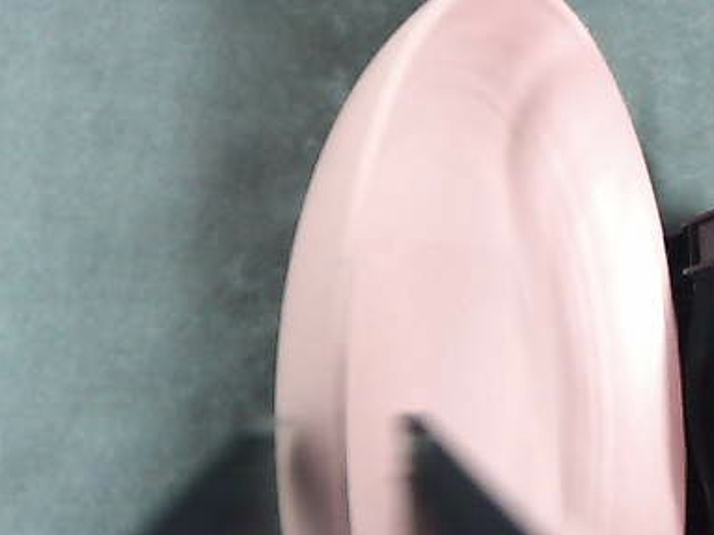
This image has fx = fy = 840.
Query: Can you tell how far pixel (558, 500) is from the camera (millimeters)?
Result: Roughly 240 mm.
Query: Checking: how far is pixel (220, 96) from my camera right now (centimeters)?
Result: It's roughly 29.9 cm from the lens.
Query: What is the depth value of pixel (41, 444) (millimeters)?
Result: Pixel (41, 444) sits about 275 mm away.
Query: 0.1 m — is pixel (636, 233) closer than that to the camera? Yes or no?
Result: No
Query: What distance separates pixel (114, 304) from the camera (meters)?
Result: Around 0.284 m.
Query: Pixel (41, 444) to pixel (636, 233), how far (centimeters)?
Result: roughly 19.9 cm
